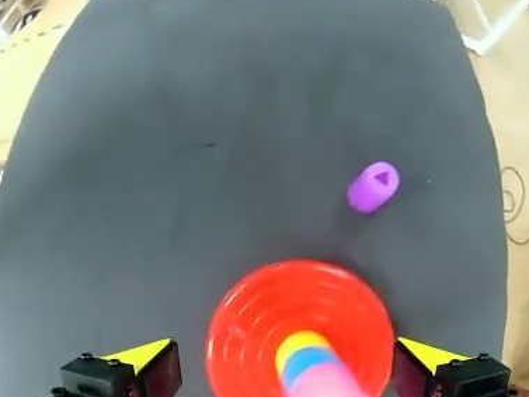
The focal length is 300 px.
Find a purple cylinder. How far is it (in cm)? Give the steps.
Location: (376, 183)
Edge pixels: (361, 175), (387, 201)
Apparent span = √((387 - 361)² + (201 - 175)²) = 37 px
Physical span ≈ 3.2 cm
Distance from the camera = focal length × physical span / apparent span = 300 × 3.2 / 37 = 25.9 cm
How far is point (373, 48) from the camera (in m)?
0.316
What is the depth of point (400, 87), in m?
0.310
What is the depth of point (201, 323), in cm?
26.0
